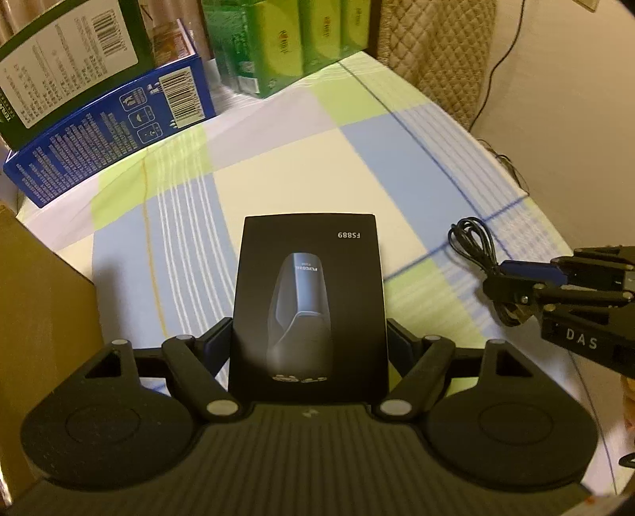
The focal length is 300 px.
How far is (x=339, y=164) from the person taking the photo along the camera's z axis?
0.28m

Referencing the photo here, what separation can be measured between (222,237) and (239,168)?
3.14 inches

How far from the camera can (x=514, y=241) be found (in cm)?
23.7

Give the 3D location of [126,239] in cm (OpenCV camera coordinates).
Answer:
(-17.5, -1.1, 24.4)

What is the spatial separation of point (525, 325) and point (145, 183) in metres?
0.39

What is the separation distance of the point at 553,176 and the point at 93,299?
3.162ft

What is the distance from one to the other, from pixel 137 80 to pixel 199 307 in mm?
240

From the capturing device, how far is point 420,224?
248mm

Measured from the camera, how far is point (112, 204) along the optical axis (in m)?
0.26

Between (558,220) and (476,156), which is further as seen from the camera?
(558,220)

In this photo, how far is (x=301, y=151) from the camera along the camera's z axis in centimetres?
29.0

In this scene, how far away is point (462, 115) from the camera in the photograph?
2.300 feet

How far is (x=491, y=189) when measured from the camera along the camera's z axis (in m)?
0.27

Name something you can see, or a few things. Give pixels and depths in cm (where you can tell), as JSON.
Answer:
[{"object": "brown carton", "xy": [40, 302]}, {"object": "checked tablecloth", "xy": [278, 159], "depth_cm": 28.5}, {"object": "black box", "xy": [310, 302], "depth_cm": 13.7}]

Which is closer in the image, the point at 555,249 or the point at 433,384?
the point at 433,384

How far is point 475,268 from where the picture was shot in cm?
22.6

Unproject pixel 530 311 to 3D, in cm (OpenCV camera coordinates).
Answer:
(15.0, 4.1, 15.6)
